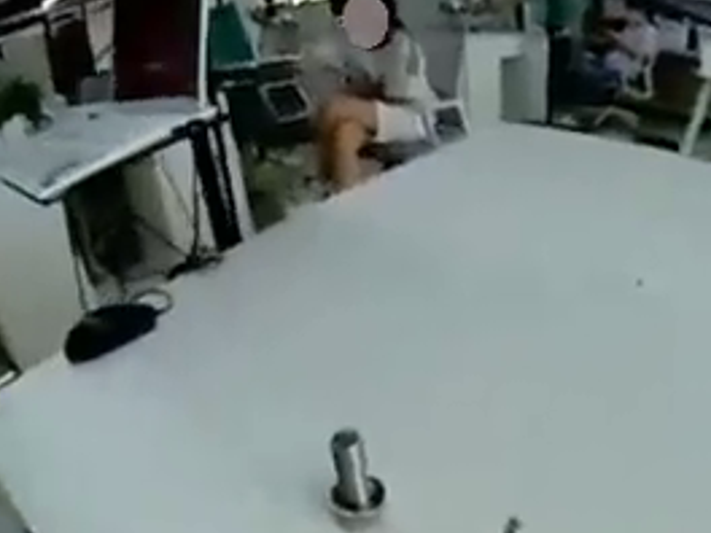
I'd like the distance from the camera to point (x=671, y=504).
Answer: 315mm
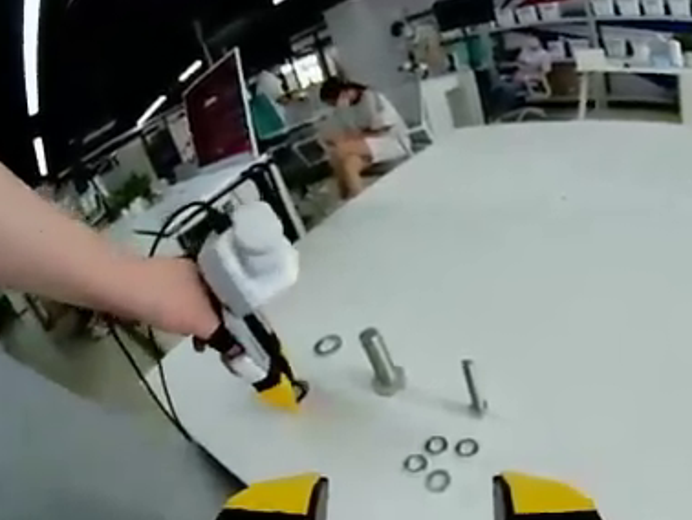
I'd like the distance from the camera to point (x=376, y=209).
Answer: 791mm
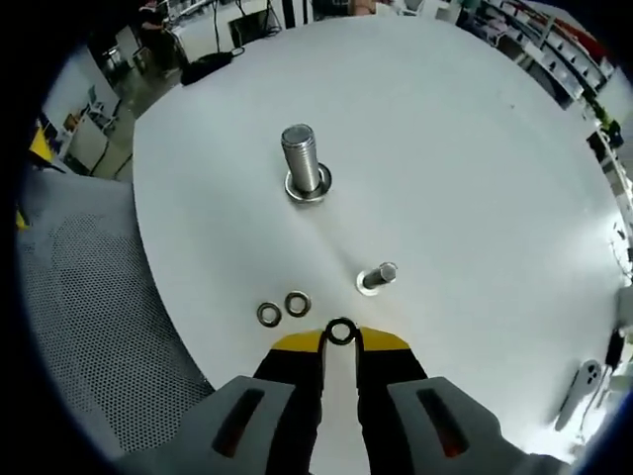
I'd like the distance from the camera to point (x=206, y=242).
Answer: 160mm
